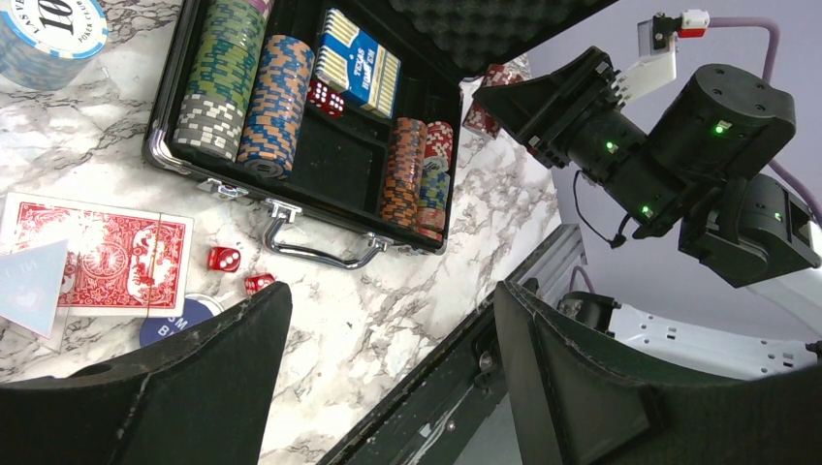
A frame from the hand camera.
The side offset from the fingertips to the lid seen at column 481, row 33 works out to 3.2 in right.
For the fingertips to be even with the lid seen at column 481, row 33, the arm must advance 14.5 in.
